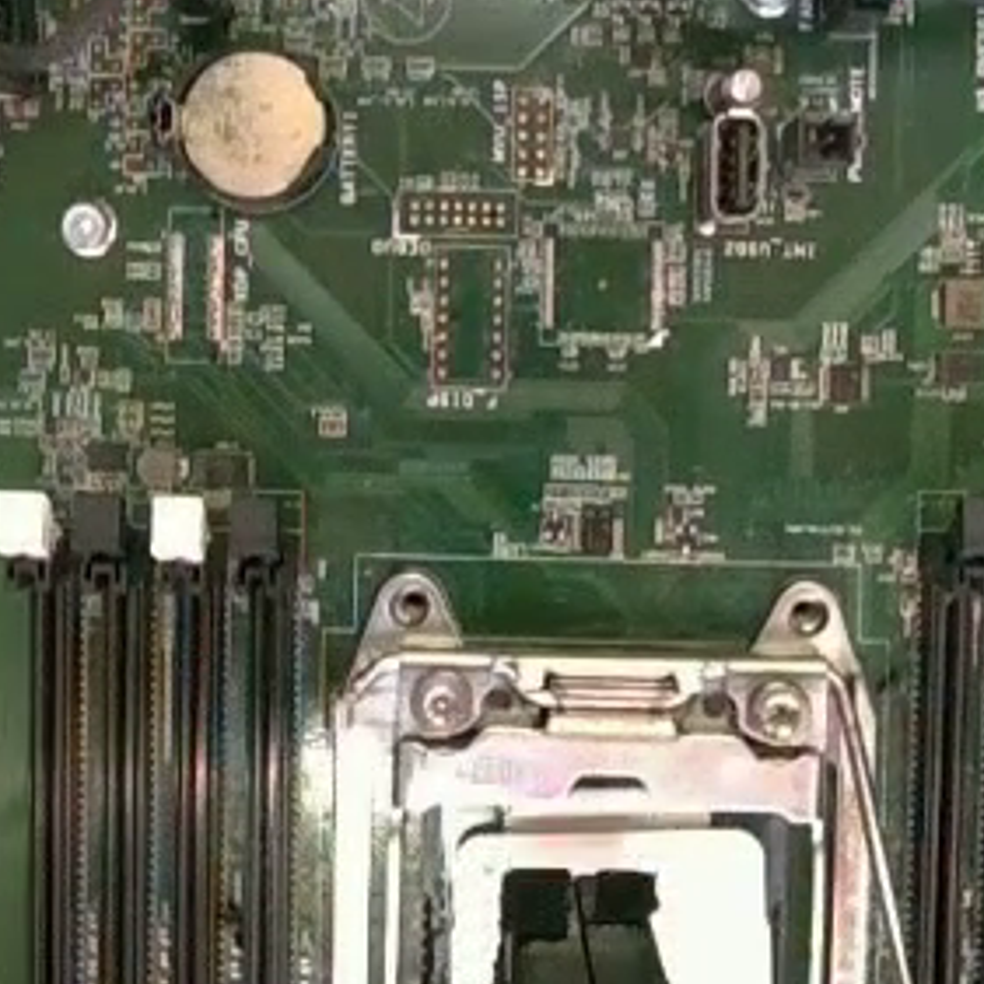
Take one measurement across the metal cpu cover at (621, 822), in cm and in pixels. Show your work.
True size ≈ 7.5 cm
Edges: (338, 815), (877, 829)
Size in the image = √((877 - 338)² + (829 - 815)²) = 539 px
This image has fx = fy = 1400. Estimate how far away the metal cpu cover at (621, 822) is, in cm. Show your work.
Depth = focal length × true size / size in the image = 1400 × 7.5 / 539 = 19.5 cm
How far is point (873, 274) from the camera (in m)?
0.195
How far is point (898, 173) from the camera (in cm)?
19.5
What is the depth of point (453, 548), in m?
0.196
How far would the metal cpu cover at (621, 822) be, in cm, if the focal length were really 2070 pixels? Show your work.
Depth = focal length × true size / size in the image = 2070 × 7.5 / 539 = 28.8 cm
